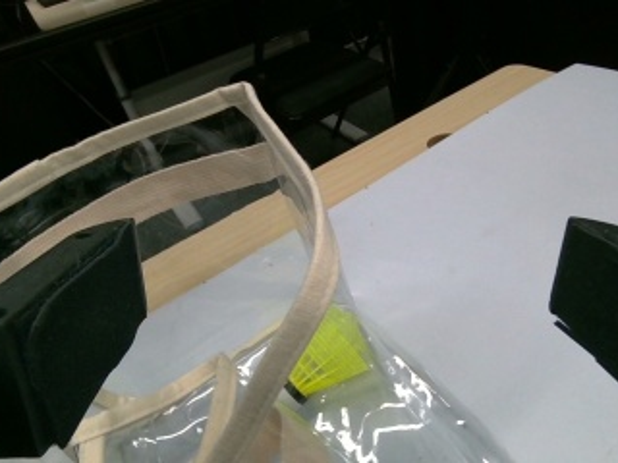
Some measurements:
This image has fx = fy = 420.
the spot at (508, 438) depth (from camera) ... 0.250 m
the spot at (333, 330) depth (from camera) ... 0.322 m
the spot at (101, 299) depth (from camera) ... 0.075 m
the spot at (501, 286) depth (from camera) ... 0.332 m
